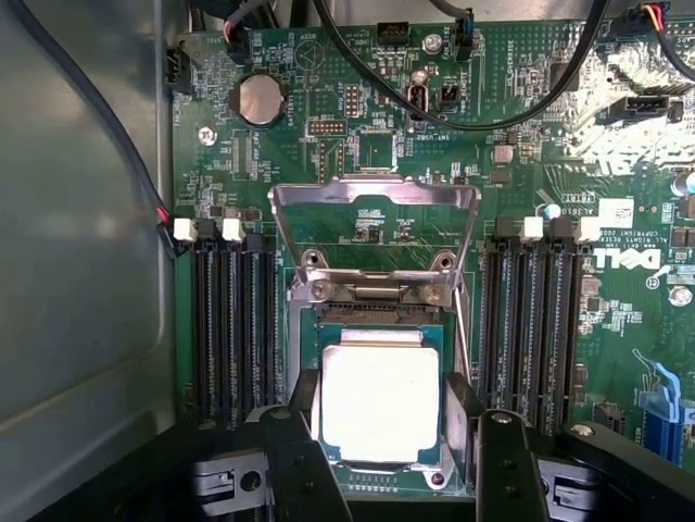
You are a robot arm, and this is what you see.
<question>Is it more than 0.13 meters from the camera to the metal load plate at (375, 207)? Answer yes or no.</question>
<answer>yes</answer>
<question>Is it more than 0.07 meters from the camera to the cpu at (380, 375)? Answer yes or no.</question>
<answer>yes</answer>
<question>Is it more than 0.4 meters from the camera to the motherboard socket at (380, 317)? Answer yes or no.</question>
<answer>no</answer>
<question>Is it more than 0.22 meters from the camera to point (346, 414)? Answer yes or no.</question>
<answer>no</answer>
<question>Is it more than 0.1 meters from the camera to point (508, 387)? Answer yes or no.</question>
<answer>yes</answer>
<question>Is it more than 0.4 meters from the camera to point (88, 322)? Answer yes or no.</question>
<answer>no</answer>
